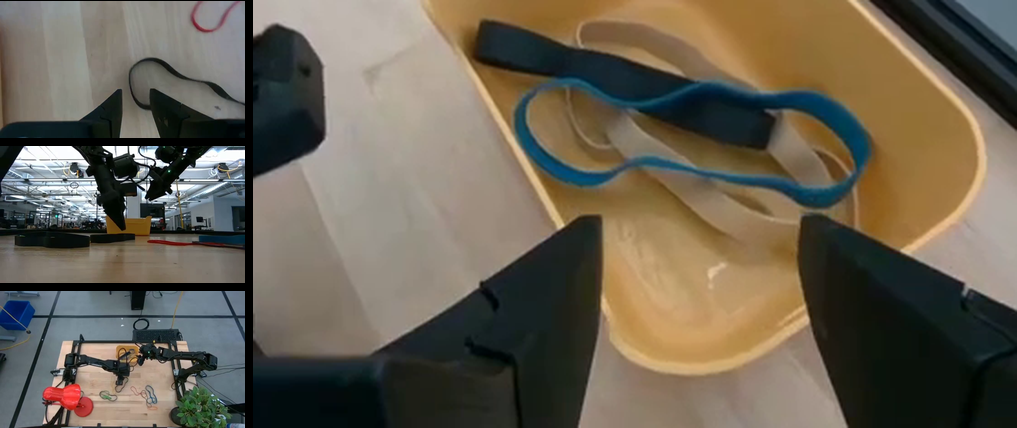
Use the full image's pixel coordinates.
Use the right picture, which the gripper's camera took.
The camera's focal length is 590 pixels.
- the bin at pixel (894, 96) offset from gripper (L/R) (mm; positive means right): 85
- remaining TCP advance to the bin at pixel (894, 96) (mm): 120
